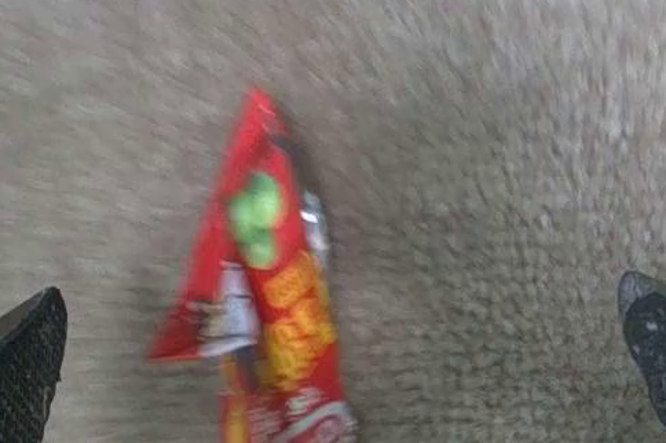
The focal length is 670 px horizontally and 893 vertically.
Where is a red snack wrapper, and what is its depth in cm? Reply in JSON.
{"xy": [255, 307], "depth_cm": 14.9}
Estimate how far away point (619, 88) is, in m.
0.142
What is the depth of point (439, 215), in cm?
15.0
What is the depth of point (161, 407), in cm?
16.6
